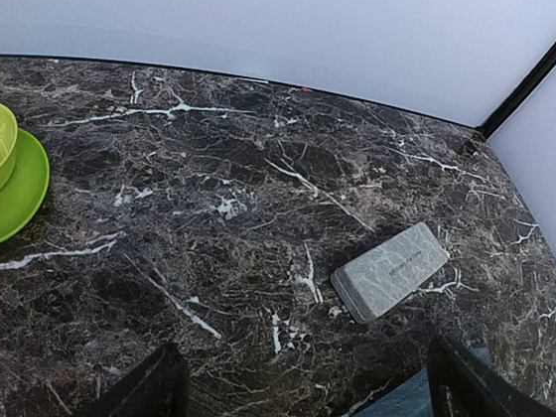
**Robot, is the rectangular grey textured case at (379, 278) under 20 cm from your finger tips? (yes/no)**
No.

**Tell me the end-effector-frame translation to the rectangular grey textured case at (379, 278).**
Right: 7.9 cm, down: 14.8 cm, forward: 21.1 cm.

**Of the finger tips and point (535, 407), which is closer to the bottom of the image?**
Point (535, 407).

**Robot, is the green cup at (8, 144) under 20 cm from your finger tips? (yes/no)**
No.

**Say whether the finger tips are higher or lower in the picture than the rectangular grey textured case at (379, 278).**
Lower.

